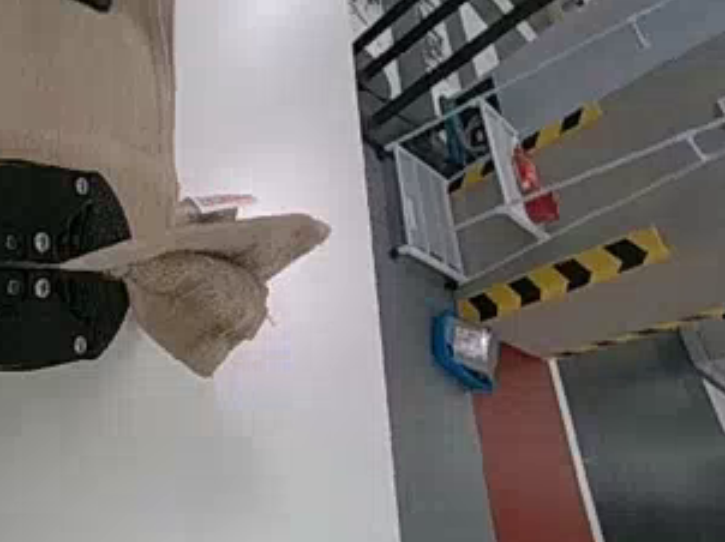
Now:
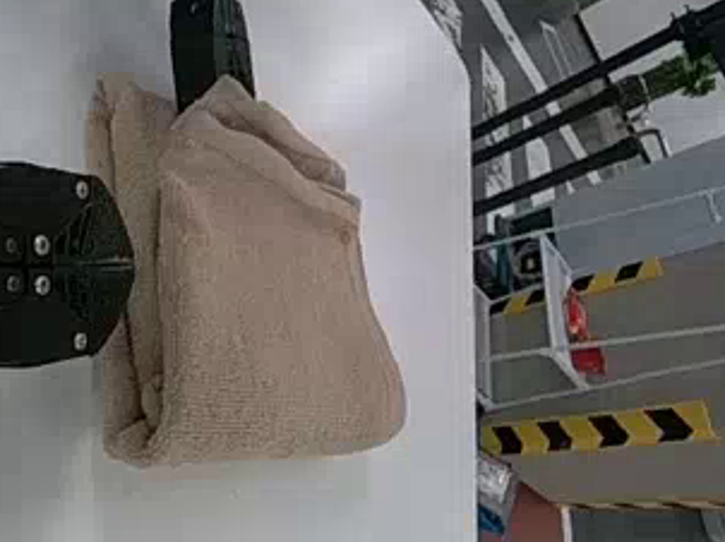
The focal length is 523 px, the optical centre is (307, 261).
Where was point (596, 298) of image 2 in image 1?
[544, 152]
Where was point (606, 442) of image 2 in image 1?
[572, 285]
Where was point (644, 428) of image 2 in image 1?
[604, 262]
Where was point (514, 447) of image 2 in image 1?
[491, 311]
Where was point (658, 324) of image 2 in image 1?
[605, 163]
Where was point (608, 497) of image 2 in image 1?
[585, 338]
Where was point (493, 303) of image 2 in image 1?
[450, 182]
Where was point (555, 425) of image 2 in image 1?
[524, 281]
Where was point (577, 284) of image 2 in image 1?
[525, 143]
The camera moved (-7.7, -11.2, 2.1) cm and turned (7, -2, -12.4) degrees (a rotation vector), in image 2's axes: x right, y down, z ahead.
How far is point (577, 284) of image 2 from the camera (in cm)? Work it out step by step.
In image 1: (525, 143)
Lens distortion: small
With the camera's turn undone = (525, 143) rotated by (-7, 2, 12.4) degrees = (557, 258)
Shift in y = 258 - 284 = -26 px
Pixels from centre = 258 - 261 = -3 px
Depth = (focal length * move down - pixels from centre * move ahead) / shift = (523 * (-11.2) - (-3) * 2.1) / (-26) = (-5857.6 - (-6.3)) / (-26) = -5851.3 / (-26) = 225.1 cm
